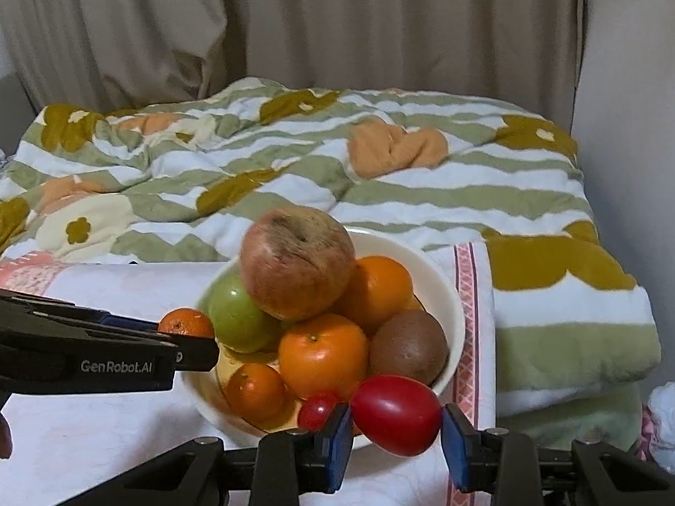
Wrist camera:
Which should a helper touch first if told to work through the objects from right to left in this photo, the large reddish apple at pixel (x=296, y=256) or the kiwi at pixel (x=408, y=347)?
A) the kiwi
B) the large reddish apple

A

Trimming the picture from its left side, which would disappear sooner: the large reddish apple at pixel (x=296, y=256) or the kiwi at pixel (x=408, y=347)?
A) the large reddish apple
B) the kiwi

A

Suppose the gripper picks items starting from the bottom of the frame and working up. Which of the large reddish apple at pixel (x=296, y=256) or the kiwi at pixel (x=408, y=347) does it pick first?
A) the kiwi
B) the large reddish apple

A

